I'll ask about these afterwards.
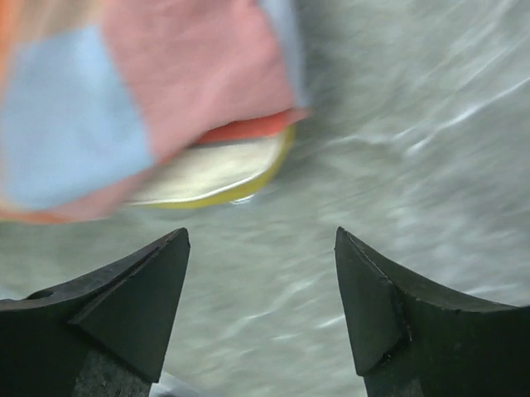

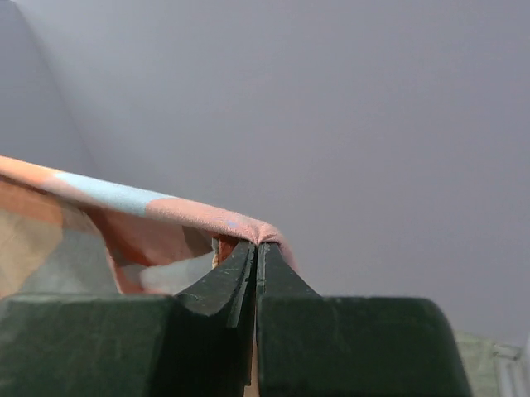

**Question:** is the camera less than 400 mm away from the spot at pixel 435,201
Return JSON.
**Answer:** {"answer": false}

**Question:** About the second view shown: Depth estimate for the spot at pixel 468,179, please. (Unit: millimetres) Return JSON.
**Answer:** {"answer_mm": 605}

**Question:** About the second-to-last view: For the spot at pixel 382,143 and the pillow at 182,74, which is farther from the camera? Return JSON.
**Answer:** {"answer": "spot at pixel 382,143"}

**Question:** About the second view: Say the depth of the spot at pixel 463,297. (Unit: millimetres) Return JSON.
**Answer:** {"answer_mm": 742}

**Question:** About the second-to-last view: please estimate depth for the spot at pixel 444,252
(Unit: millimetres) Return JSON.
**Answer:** {"answer_mm": 269}

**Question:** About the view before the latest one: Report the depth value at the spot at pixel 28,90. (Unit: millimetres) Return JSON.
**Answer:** {"answer_mm": 218}

